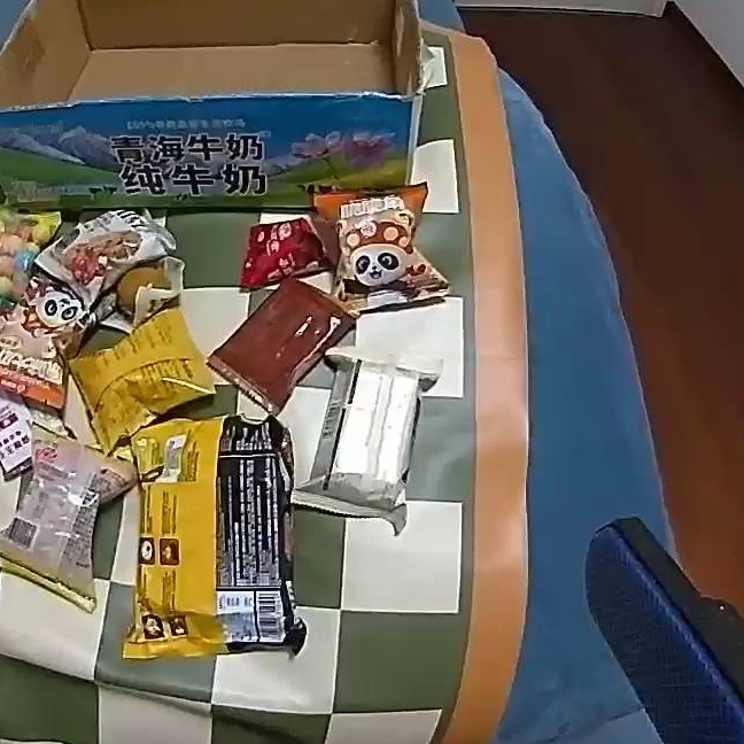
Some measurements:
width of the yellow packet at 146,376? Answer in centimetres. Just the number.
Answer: 6.0
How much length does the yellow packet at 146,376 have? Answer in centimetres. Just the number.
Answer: 8.9
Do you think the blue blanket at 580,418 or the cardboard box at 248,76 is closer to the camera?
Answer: blue blanket
